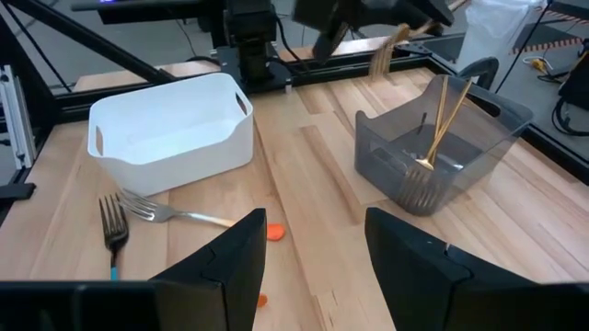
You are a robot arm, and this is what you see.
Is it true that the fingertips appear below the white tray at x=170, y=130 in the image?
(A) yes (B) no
A
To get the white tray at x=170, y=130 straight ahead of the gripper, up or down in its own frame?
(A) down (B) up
A
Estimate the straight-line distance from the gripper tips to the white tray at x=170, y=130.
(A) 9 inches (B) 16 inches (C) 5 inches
B
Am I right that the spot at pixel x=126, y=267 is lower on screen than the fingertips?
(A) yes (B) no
A
